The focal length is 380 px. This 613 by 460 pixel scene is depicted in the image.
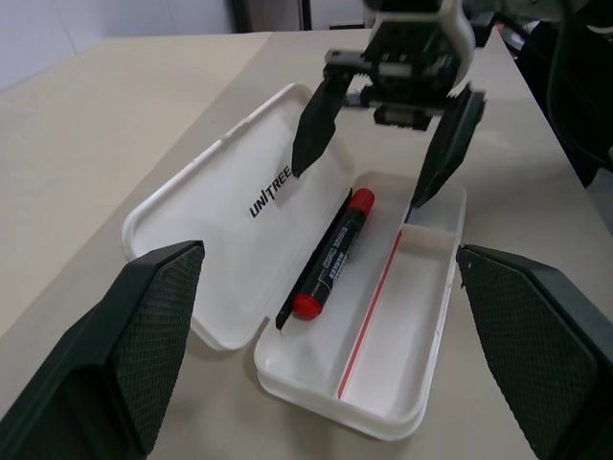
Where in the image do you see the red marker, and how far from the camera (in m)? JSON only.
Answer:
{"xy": [330, 260], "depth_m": 0.245}

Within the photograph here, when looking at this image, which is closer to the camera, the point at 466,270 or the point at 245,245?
the point at 466,270

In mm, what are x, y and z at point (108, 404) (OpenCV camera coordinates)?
(-32, 28, 60)

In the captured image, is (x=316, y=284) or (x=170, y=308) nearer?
(x=170, y=308)

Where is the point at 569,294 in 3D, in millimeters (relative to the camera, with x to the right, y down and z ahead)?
(48, 12, 68)

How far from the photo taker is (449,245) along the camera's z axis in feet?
0.83

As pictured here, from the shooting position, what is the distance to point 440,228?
0.28 meters

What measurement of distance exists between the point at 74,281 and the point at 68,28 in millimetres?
626

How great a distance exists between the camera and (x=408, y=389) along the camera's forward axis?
193mm

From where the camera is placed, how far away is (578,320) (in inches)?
2.43

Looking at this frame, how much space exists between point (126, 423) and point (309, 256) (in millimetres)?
198

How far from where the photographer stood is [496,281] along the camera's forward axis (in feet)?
0.27

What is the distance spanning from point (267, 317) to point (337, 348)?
1.84 inches

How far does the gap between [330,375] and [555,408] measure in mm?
151

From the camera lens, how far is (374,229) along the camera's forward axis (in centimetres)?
28.2

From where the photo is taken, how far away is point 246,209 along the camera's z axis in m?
0.22

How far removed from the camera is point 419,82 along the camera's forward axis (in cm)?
22.0
